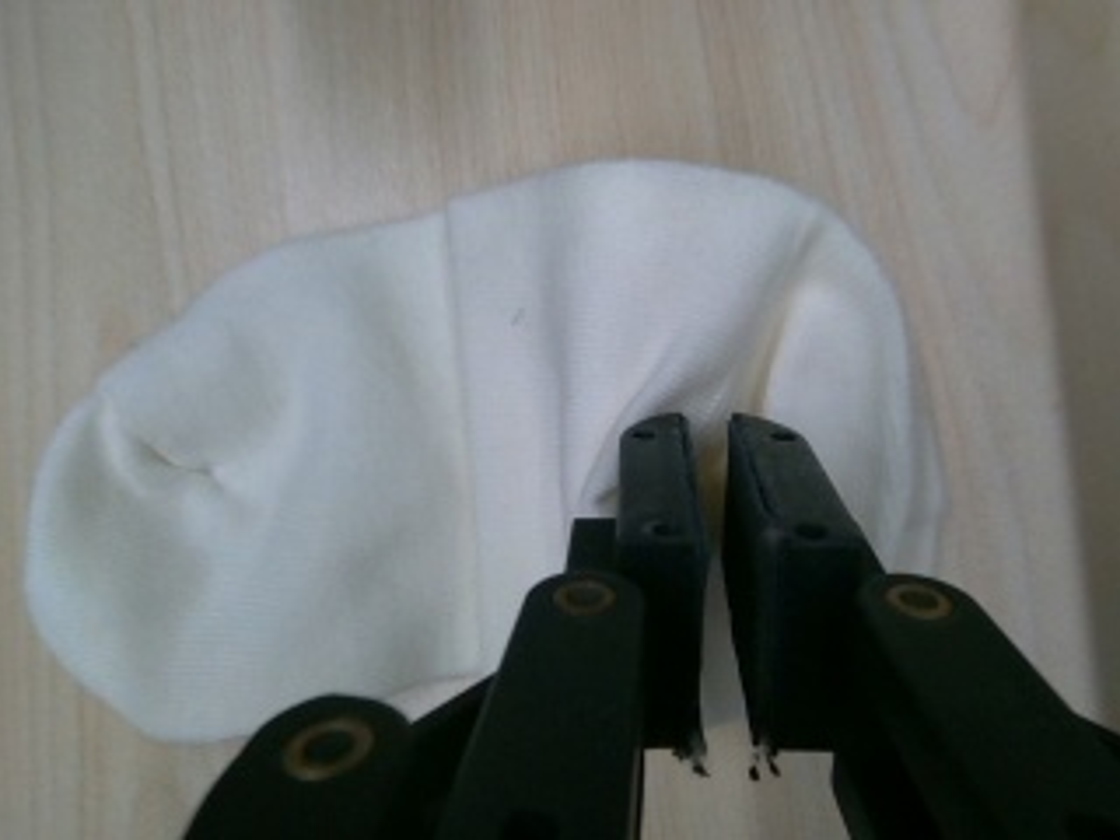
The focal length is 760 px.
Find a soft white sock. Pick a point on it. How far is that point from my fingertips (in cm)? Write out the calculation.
Where the fingertips would meet: pixel (689, 464), depth ~ 11.2 cm
Soft white sock: pixel (414, 435), depth ~ 14.0 cm
Forward = object depth - fingertip depth = 14.0 - 11.2 = 2.8 cm
Right of the fingertips ~ -4.8 cm
Down from the fingertips ~ -0.4 cm
Straight-line distance = sqrt(forward**2 + right**2 + down**2) = sqrt(2.8**2 + (-4.8)**2 + (-0.4)**2) = 5.6 cm
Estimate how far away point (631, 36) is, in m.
0.142
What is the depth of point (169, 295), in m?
0.144
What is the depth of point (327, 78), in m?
0.145
